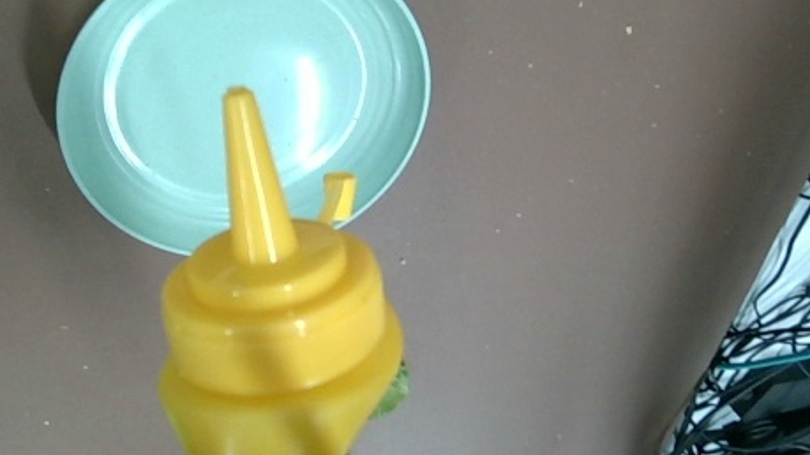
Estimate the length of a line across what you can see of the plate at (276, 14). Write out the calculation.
Actual size ≈ 19.3 cm
Edges: (59, 127), (426, 48)
Size in pixels = √((426 − 59)² + (127 − 48)²) = 375 px
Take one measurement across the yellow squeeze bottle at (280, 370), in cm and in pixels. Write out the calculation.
Actual size ≈ 3.6 cm
Edges: (169, 335), (379, 402)
Size in pixels = √((379 − 169)² + (402 − 335)²) = 220 px
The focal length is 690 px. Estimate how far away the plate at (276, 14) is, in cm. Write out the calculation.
Depth = focal length × actual size ÷ size in pixels = 690 × 19.3 ÷ 375 = 35.5 cm
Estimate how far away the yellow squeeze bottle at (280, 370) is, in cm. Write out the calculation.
Depth = focal length × actual size ÷ size in pixels = 690 × 3.6 ÷ 220 = 11.3 cm
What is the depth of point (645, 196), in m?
0.55
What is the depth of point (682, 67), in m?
0.47
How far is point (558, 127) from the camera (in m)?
0.47
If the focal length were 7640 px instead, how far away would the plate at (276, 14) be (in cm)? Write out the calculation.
Depth = focal length × actual size ÷ size in pixels = 7640 × 19.3 ÷ 375 = 393.2 cm
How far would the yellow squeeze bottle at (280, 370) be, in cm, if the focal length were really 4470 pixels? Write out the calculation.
Depth = focal length × actual size ÷ size in pixels = 4470 × 3.6 ÷ 220 = 73.1 cm
